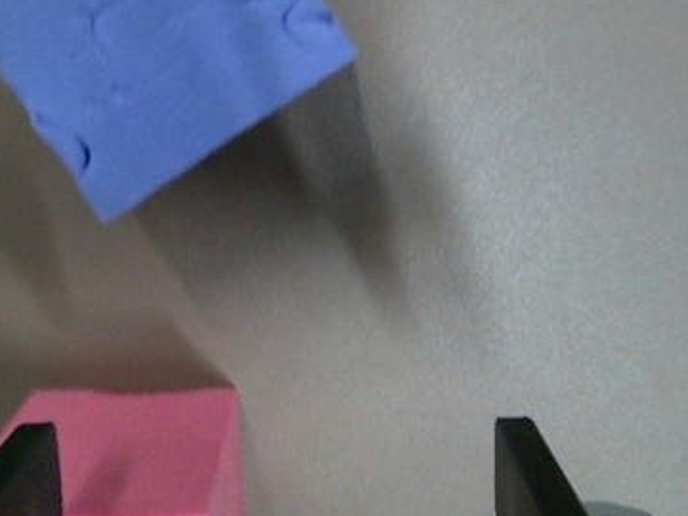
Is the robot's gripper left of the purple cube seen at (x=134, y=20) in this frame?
no
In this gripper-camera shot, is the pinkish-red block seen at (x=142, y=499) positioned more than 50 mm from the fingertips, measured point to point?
no
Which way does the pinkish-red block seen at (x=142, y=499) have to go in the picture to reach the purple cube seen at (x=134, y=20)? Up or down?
up
